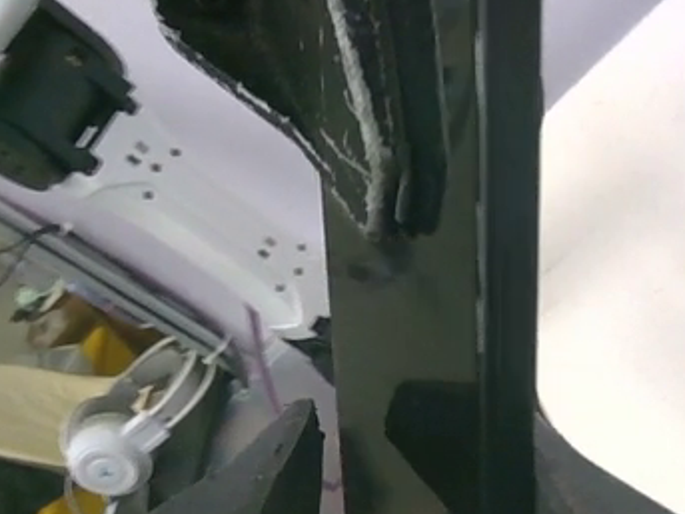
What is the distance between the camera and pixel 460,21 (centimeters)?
Pixel 460,21 sits about 8.8 cm away.
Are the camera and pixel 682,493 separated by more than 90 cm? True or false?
false
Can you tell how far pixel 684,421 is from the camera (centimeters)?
Maybe 45.4 cm.
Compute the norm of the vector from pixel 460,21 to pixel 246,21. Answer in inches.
It comes to 2.5 in.
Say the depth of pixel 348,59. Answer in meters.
Around 0.108 m.
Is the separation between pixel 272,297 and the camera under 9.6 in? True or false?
false
